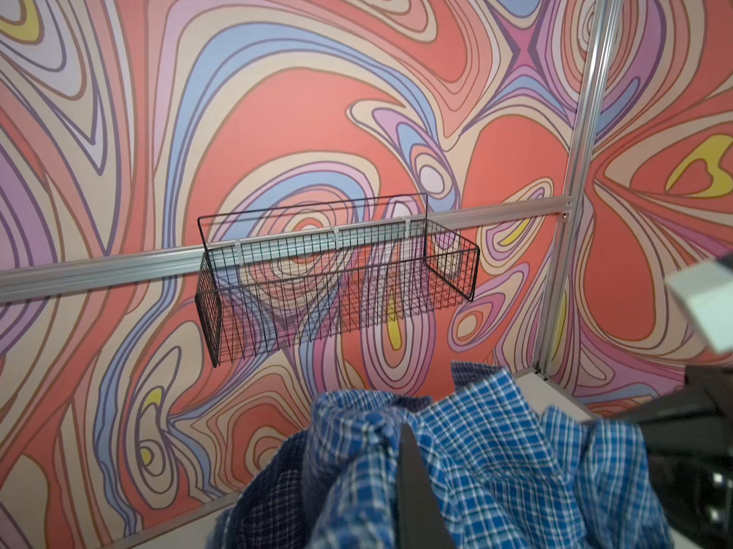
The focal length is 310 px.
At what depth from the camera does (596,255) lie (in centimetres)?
68.8

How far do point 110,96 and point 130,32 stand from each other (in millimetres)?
78

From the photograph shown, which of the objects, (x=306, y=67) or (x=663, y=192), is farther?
(x=663, y=192)

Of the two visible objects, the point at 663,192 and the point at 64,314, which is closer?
the point at 64,314

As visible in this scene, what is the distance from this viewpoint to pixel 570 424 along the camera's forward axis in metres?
0.17

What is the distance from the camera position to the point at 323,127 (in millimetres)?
504

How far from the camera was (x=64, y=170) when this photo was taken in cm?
41.2

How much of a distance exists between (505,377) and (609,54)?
78.1cm

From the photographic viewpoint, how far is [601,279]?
0.68m

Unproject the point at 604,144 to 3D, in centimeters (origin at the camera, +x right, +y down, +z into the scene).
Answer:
(52.0, -26.4, 62.9)

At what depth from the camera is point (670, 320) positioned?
1.873 feet

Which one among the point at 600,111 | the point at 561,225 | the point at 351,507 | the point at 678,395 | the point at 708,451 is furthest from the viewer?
the point at 561,225

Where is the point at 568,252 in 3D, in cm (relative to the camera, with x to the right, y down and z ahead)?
(51.6, -5.2, 74.7)

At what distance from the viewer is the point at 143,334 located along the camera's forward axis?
501 millimetres

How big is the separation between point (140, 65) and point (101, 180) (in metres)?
0.15

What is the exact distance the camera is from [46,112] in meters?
0.39

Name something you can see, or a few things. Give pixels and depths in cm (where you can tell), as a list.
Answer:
- wire basket [335,285]
- cloth [493,452]: 14.7 cm

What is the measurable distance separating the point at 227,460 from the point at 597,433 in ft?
2.14
